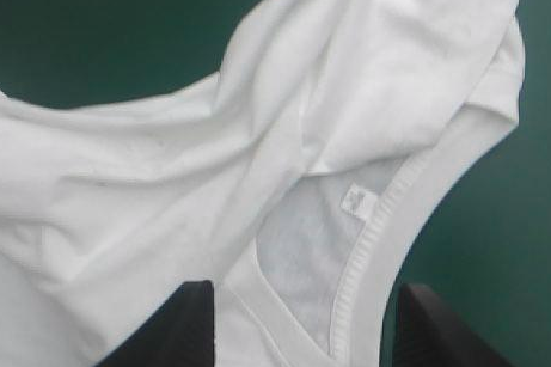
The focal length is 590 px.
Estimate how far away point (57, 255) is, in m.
0.340
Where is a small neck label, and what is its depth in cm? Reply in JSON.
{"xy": [359, 199], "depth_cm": 30.8}
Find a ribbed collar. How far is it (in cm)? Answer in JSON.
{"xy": [377, 262], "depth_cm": 30.3}
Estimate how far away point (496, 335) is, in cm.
29.2
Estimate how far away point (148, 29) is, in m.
0.346
